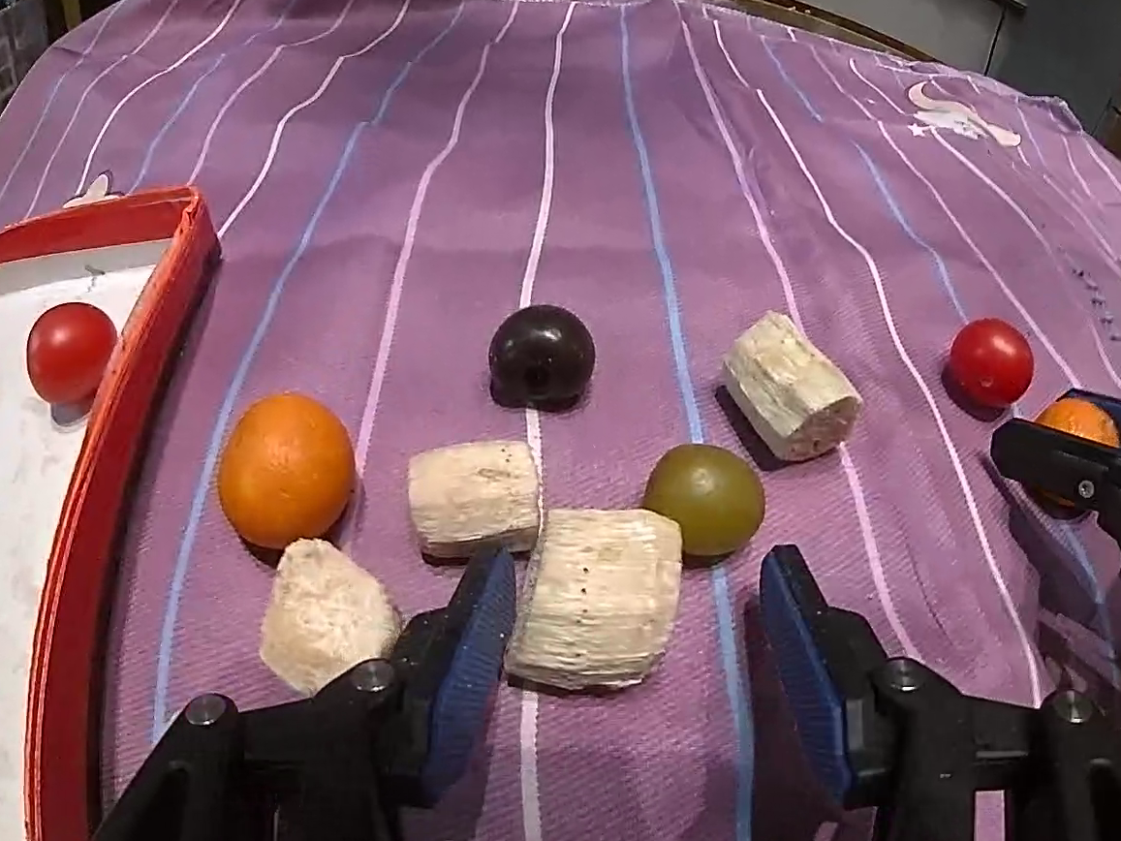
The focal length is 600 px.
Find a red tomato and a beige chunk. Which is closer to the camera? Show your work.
Red tomato: pixel (987, 360), depth ≈ 17.3 cm
Beige chunk: pixel (600, 592), depth ≈ 10.0 cm
Depths: 10.0 < 17.3
Answer: beige chunk
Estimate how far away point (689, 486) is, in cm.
12.6
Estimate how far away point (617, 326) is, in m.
0.181
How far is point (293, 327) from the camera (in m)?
0.159
